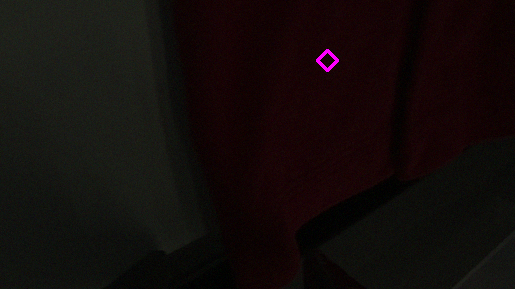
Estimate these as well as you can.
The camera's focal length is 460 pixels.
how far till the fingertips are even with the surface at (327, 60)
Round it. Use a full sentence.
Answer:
In the gripper's forward direction, the gap from the tips to the surface at (327, 60) measures 0.06 m.
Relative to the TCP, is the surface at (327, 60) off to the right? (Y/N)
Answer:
Y.
